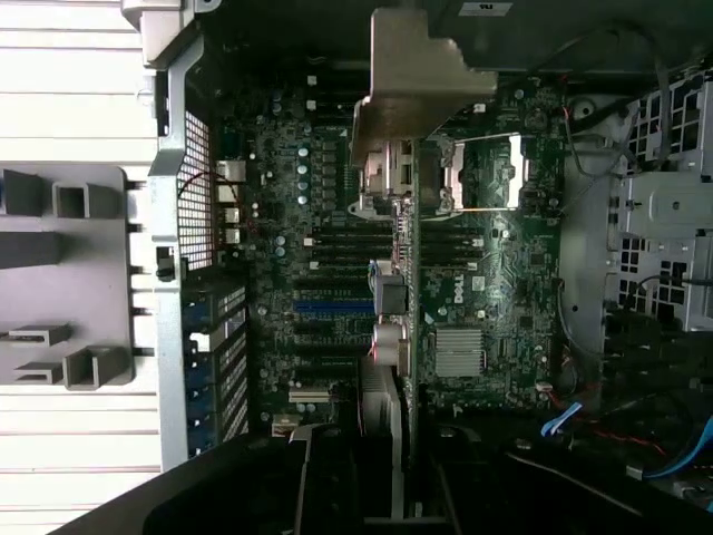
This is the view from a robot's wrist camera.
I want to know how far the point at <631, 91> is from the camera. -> ~398 mm
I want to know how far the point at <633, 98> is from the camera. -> ~393 mm
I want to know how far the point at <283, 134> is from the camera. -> ~385 mm
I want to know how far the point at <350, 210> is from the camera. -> ~391 mm
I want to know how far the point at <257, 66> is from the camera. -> ~367 mm
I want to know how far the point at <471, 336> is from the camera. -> ~400 mm
